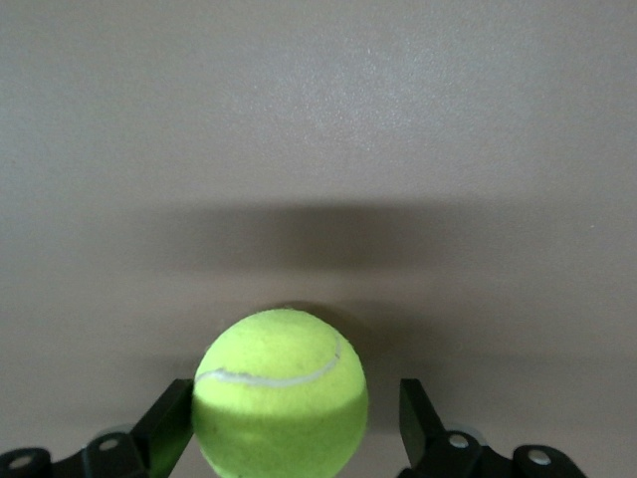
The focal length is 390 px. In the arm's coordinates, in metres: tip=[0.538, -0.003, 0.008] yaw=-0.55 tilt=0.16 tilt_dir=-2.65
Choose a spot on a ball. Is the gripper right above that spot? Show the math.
Ball: at (281, 393)
Where the gripper would land: (297, 389)
Error right in the image ≈ 0.002 m
Error up in the image ≈ 0.024 m
Image right, in the arm's axes = (cos(yaw), sin(yaw)) = (cos(-0.55), sin(-0.55)) = (0.853, -0.523)
Image up, in the arm's axes = (-sin(yaw), cos(yaw)) = (0.523, 0.853)
Move = error right × image right + error up × image up = 0.002 × (0.853, -0.523) + 0.024 × (0.523, 0.853) = (0.014, 0.019) m
New position = tip + move = (0.538, -0.003) + (0.014, 0.019) = (0.552, 0.016) m
Length of the move = √(0.014² + 0.019²) = 0.024 m
Lined up (within 0.02 m)? 0.024 ≥ 0.02, so no
